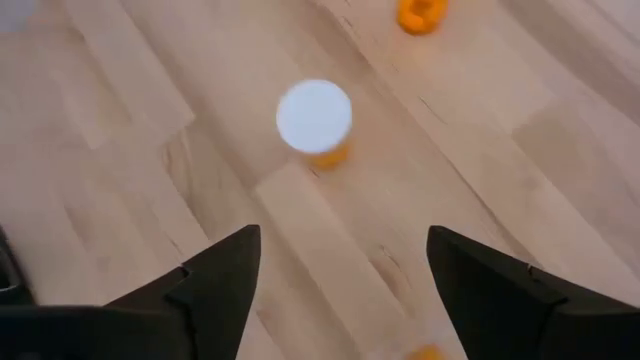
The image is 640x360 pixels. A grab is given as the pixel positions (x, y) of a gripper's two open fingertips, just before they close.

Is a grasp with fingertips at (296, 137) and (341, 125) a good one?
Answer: No

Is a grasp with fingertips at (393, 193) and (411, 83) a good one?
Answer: No

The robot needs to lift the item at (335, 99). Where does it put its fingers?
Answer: [[271, 146], [366, 115]]

